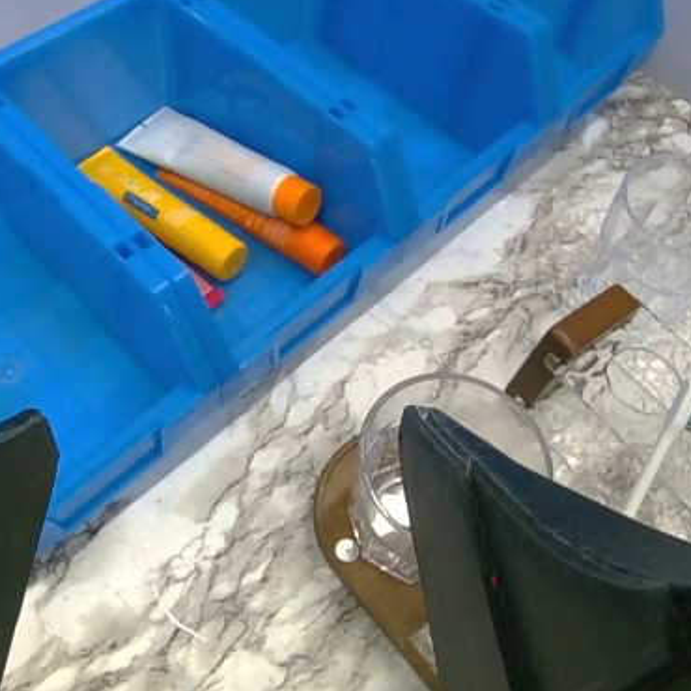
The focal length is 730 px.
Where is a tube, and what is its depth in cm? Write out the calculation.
Pixel: (172, 141)
Edges: (213, 189), (234, 143)
Apparent size = √((234 - 213)² + (189 - 143)²) = 51 px
Physical size ≈ 3.3 cm
Distance = focal length · physical size / apparent size = 730 · 3.3 / 51 = 47.2 cm
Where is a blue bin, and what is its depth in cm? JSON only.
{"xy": [53, 312], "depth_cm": 46.8}
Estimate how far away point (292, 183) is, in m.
0.455
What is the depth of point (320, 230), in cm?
47.7
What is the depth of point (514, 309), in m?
0.491
